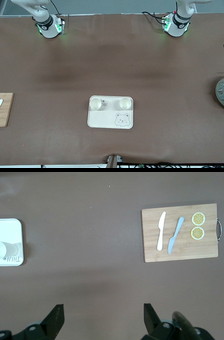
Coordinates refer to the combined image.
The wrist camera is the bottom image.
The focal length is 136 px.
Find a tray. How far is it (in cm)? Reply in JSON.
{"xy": [12, 230], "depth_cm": 62.8}
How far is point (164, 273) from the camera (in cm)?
63.3
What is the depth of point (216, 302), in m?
0.637
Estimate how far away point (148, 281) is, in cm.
63.8
